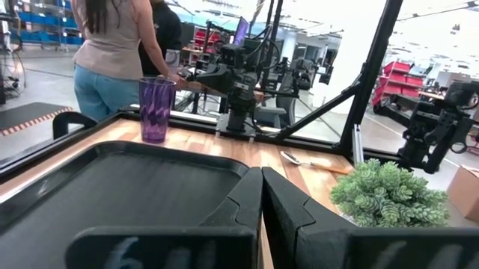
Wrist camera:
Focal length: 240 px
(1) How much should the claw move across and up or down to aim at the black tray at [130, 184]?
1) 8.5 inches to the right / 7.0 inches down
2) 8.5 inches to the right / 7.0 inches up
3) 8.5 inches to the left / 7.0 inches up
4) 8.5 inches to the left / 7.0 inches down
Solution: 4
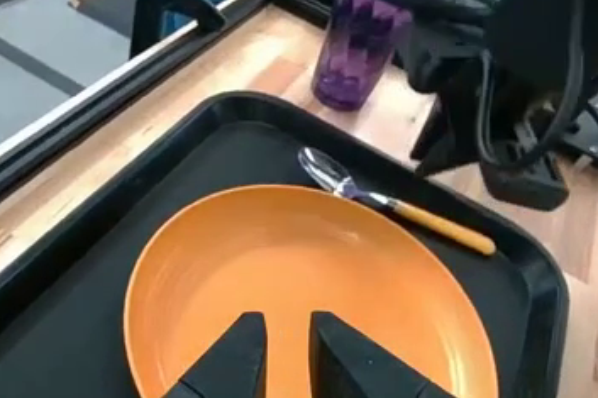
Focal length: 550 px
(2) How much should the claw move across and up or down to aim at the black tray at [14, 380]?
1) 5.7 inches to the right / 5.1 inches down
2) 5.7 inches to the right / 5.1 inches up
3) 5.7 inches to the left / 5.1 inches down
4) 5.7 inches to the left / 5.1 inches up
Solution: 3
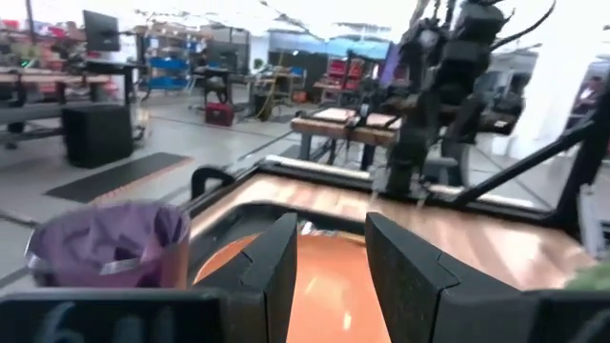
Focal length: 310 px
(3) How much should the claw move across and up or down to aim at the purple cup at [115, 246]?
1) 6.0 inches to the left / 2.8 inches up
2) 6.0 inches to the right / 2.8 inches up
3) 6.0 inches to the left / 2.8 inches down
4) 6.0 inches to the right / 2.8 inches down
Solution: 3
